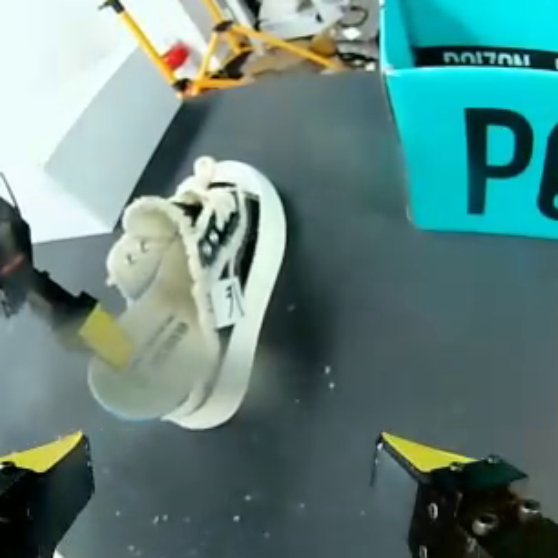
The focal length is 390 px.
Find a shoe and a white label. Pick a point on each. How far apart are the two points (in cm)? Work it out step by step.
Shoe: at (194, 261), depth ≈ 26.5 cm
White label: at (227, 298), depth ≈ 28.5 cm
Offset across the image ≈ 3.3 cm
Depth offset = 28.5 - 26.5 = 2.0 cm
Total distance = √(offset across the image² + depth offset²) = √(3.3² + 2.0²) = 3.9 cm
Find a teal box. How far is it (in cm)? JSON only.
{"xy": [535, 115], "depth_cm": 15.5}
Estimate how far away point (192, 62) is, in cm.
200.9
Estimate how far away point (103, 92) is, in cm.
45.7
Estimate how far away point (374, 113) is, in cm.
38.8
